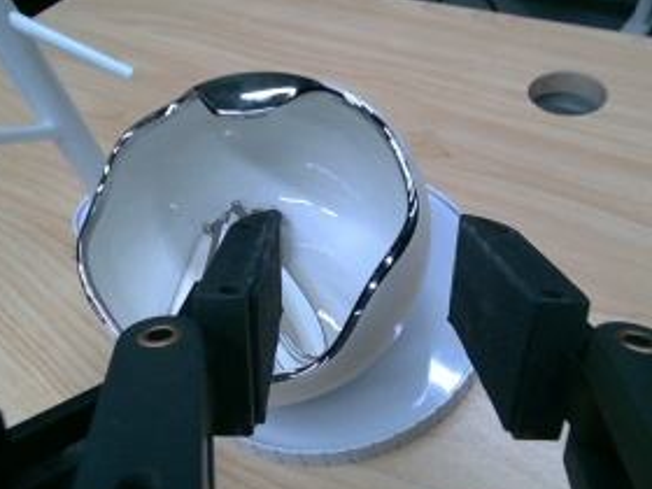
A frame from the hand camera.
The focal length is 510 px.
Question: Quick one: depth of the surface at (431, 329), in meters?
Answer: approximately 0.231 m

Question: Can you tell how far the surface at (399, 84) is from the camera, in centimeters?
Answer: approximately 37.1 cm

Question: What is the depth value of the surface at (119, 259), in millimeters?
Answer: approximately 214 mm

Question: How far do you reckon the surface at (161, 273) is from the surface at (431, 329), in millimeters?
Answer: approximately 128 mm

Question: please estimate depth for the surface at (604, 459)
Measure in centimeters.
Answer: approximately 6.8 cm

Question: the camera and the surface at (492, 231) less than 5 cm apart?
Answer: no

